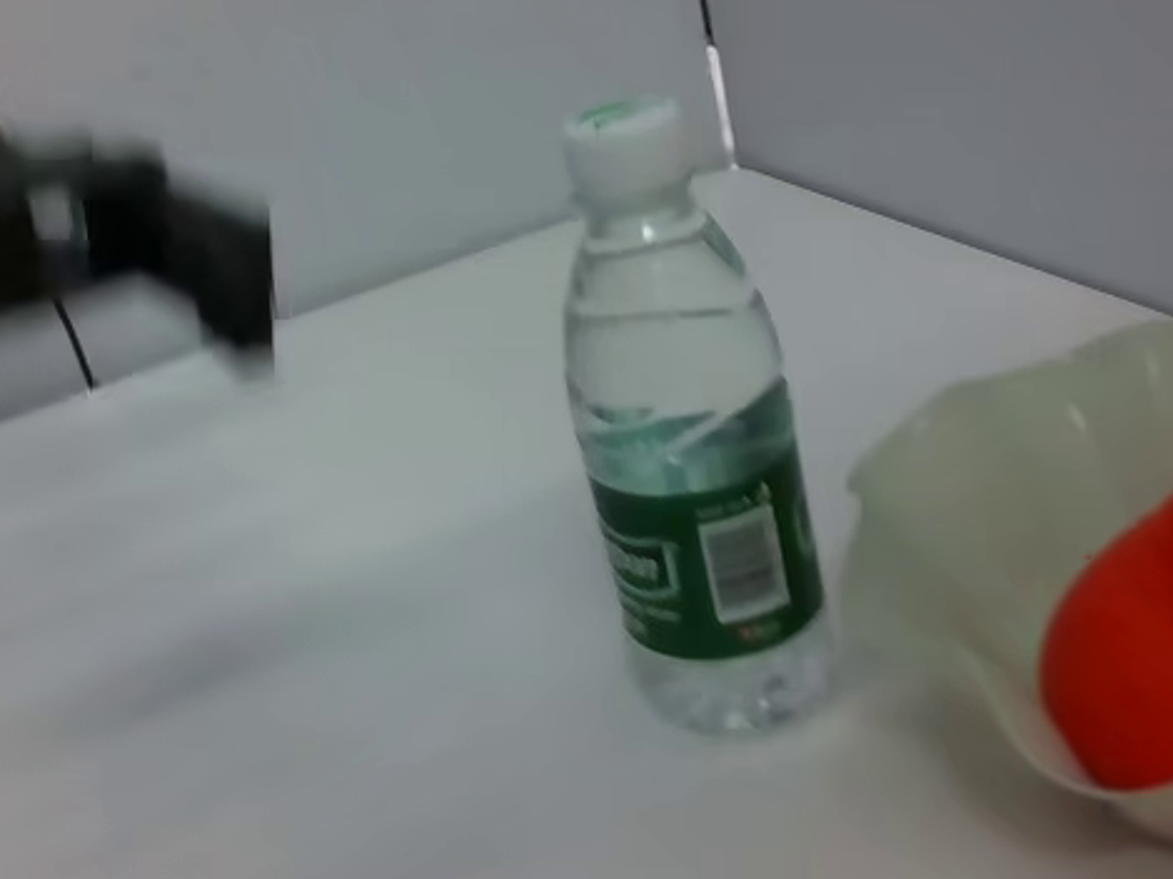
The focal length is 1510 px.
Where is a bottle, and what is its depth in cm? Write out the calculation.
Position in the image: (677, 365)
Edges: (620, 102), (746, 729)
Span in pixels = √((746 − 620)² + (729 − 102)²) = 640 px
Physical span ≈ 18.1 cm
Depth = focal length × physical span / span in pixels = 1510 × 18.1 / 640 = 42.7 cm
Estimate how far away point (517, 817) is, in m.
0.429
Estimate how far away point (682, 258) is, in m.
0.392
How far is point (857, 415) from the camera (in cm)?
59.7
